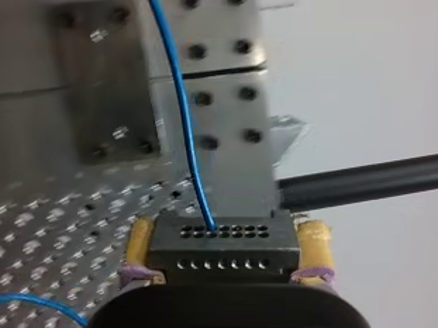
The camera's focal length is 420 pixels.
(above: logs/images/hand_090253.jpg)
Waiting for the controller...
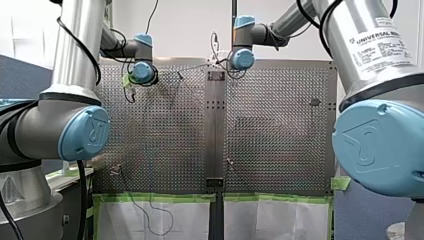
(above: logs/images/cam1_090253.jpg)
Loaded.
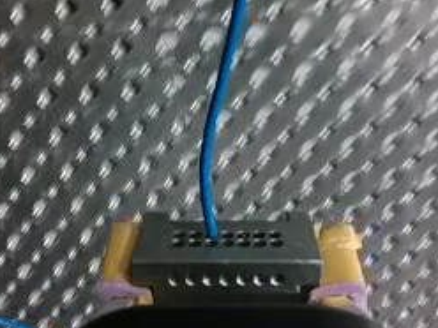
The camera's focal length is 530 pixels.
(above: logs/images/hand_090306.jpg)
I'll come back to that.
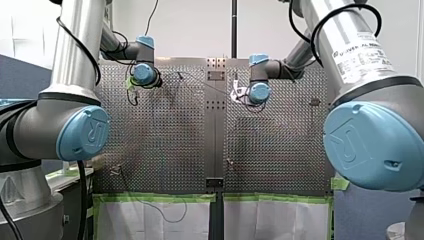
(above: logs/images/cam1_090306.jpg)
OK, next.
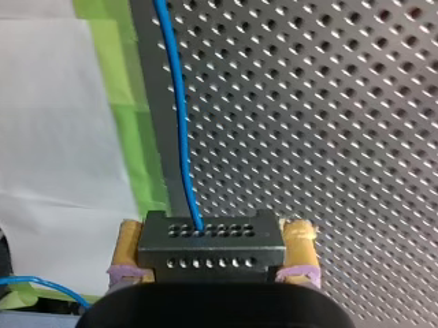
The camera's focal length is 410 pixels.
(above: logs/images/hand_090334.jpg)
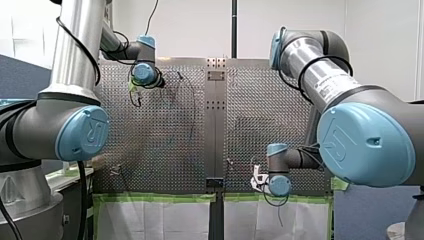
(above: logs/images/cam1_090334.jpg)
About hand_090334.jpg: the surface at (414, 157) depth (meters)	0.360
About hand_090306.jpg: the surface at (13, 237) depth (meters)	0.288
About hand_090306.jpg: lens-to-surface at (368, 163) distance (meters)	0.263
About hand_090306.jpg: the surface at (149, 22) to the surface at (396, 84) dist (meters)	0.115
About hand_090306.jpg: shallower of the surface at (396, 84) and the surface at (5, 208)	surface at (396, 84)
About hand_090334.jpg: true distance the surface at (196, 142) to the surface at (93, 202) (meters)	0.180
